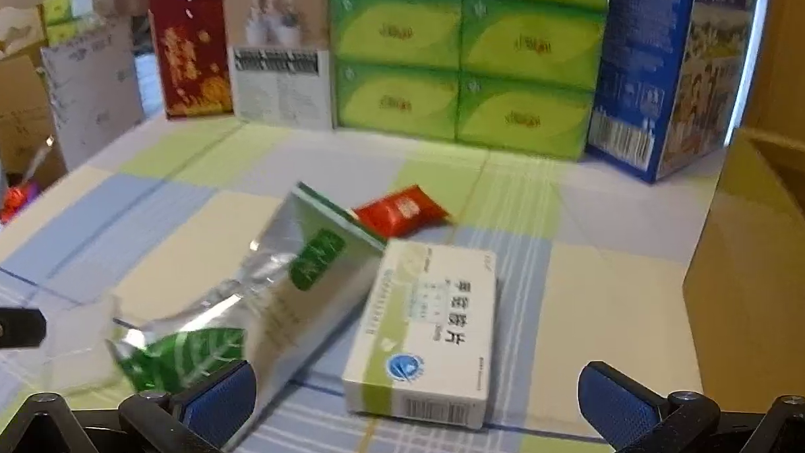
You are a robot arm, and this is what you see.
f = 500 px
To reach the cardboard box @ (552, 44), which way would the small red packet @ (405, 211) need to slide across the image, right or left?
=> right
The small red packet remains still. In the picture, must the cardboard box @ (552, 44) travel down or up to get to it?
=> down
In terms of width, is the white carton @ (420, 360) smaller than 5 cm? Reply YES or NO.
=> NO
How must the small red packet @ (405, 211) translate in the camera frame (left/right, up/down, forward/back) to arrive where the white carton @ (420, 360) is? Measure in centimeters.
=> 1.0 cm right, 8.4 cm down, 12.3 cm back
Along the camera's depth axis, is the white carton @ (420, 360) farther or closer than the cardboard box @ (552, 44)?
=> closer
